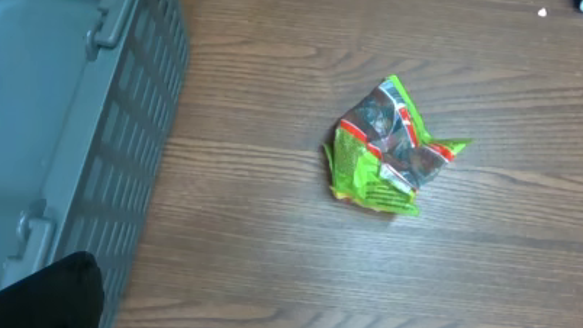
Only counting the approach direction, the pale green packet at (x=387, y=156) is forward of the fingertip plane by 0.34 meters.
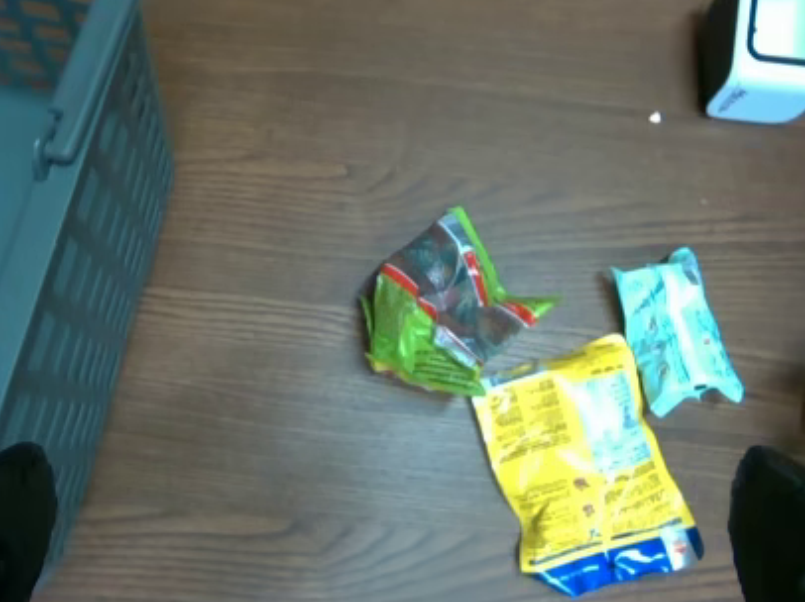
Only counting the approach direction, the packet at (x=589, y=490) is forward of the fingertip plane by 0.28 meters.
